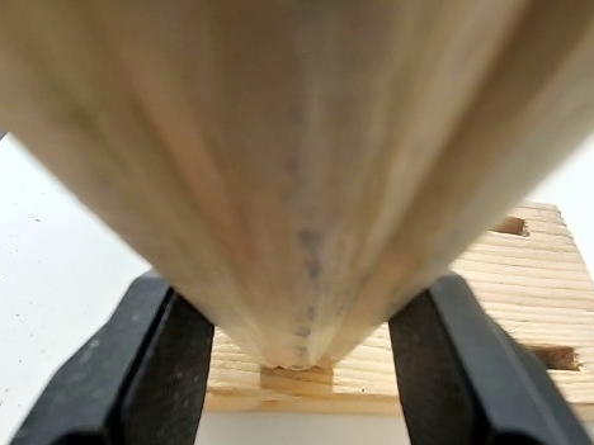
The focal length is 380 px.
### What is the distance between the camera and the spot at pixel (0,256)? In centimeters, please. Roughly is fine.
about 20 centimeters

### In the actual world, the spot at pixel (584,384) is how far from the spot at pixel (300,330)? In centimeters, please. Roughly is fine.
about 14 centimeters

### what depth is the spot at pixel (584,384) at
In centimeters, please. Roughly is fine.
about 15 centimeters

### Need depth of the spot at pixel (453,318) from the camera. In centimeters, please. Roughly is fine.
about 6 centimeters

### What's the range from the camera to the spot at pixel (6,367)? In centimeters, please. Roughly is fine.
about 17 centimeters

